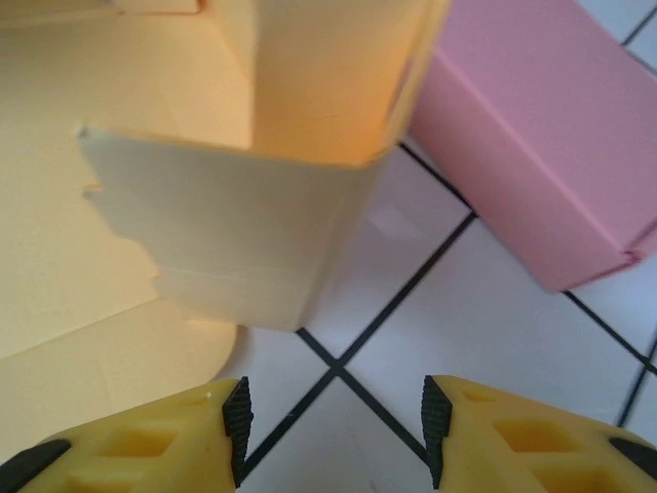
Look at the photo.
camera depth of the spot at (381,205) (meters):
0.180
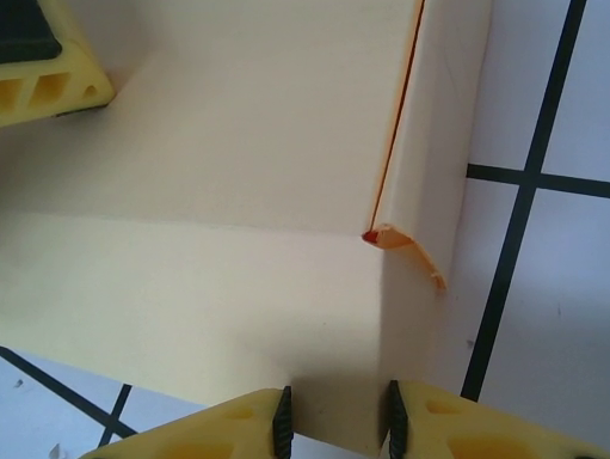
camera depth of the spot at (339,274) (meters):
0.090
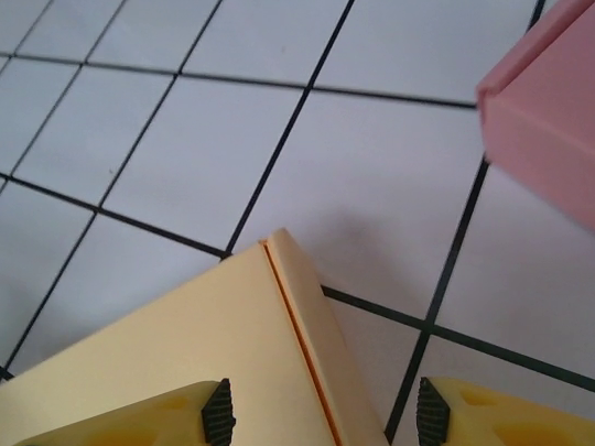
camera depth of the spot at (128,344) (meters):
0.157
